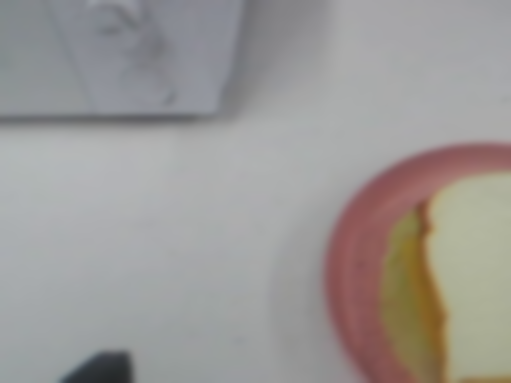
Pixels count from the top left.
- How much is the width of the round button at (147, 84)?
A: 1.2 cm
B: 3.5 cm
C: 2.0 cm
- B: 3.5 cm
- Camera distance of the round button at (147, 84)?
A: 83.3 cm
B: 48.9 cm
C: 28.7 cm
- B: 48.9 cm
